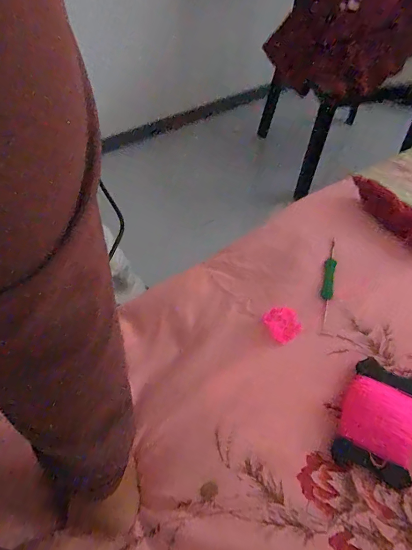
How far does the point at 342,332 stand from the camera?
1.594ft

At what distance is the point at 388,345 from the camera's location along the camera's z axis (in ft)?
1.550

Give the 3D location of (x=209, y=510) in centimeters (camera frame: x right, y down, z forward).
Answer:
(0.4, 24.9, 38.2)

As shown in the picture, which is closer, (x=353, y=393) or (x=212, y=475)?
(x=212, y=475)

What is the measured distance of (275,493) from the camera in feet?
1.280

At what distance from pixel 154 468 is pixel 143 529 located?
57 mm

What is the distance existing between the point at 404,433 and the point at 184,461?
9.83 inches

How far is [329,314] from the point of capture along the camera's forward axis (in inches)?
19.70

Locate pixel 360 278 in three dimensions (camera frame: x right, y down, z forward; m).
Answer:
(0.221, 0.005, 0.521)

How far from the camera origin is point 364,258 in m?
0.535

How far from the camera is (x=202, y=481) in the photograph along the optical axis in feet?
1.310

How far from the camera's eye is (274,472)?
1.323 feet

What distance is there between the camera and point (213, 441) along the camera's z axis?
424 mm

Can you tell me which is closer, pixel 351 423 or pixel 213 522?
pixel 213 522

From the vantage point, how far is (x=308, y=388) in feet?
1.491

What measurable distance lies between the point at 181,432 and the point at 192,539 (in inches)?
4.10

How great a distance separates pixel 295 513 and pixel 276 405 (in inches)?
4.36

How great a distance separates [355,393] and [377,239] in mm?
237

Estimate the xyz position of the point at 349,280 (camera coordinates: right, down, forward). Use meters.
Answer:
(0.206, 0.008, 0.521)

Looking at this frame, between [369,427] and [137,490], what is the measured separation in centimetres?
27.2

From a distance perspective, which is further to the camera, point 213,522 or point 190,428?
point 190,428
